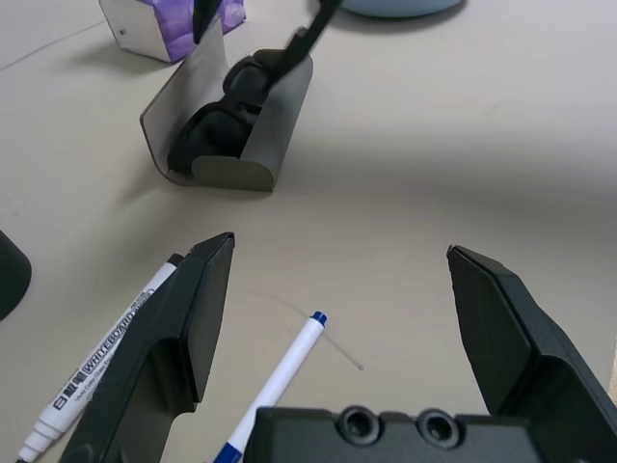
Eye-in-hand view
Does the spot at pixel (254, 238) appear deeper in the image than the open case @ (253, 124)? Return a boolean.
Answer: false
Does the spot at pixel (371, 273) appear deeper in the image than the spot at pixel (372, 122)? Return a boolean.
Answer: false
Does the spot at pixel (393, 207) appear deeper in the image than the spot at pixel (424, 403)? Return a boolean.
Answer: true
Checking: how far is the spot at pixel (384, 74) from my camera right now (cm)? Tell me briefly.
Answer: That's 36.3 centimetres.
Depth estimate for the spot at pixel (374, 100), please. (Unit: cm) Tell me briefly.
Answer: The camera is 33.7 centimetres from the spot at pixel (374, 100).
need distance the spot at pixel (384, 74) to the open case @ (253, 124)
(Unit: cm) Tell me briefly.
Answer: Around 15.1 centimetres, point to point.
